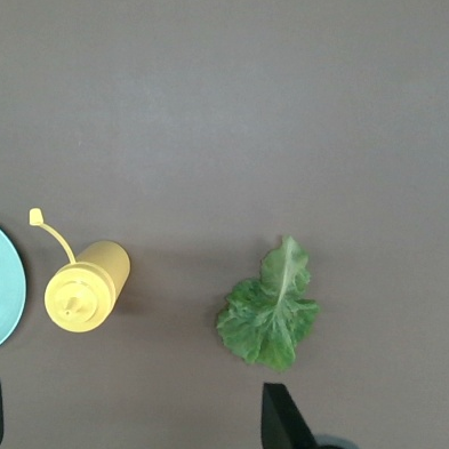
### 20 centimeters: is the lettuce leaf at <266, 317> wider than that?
Nope.

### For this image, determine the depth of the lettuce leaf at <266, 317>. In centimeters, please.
Roughly 55.0 centimeters.

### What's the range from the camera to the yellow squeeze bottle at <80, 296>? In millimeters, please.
Roughly 394 millimeters.

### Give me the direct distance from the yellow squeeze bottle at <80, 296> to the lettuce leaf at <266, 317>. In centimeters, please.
Roughly 25.9 centimeters.

